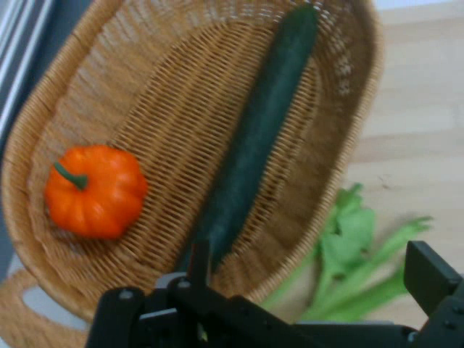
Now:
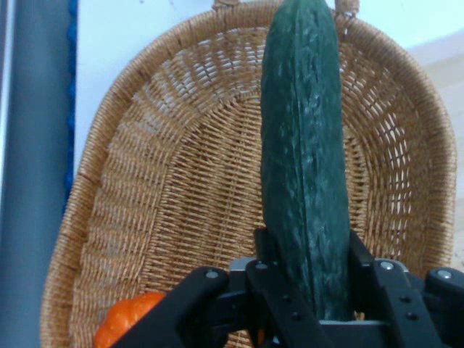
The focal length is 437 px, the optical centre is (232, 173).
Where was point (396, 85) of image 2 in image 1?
[354, 18]
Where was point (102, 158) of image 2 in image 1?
[96, 31]
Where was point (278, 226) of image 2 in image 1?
moved
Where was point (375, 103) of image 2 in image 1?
[339, 39]
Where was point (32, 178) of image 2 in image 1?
hidden
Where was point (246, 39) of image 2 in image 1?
out of view
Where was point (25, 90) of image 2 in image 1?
[62, 9]
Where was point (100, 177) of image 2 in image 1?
[90, 46]
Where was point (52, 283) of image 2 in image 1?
[28, 112]
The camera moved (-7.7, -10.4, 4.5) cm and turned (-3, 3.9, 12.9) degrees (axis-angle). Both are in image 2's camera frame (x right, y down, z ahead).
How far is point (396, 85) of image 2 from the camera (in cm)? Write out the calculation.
Same point in image 1: (354, 18)
Lens distortion: small
Without the rotation = (354, 18) rotated by (3, -3.9, -12.9) degrees = (285, -26)
Disparity in x = 285 − 396 = -111 px
Pixels from centre = 285 − 232 = 53 px
Depth = (focal length × move right − pixels from centre × move ahead) / disparity = (437 × (-7.7) − 53 × 4.5) / (-111) = (-3364.9 − 238.5) / (-111) = -3603.4 / (-111) = 32.5 cm
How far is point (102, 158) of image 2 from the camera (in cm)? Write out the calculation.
Same point in image 1: (96, 31)
Lens distortion: small
Without the rotation = (96, 31) rotated by (3, -3.9, -12.9) degrees = (28, 40)
Disparity in y = 40 − 158 = -118 px
Pixels from centre = 40 − 173 = -133 px
Depth = (focal length × move down − pixels from centre × move ahead) / disparity = (437 × (-10.4) − (-133) × 4.5) / (-118) = (-4544.8 − (-598.5)) / (-118) = -3946.3 / (-118) = 33.4 cm
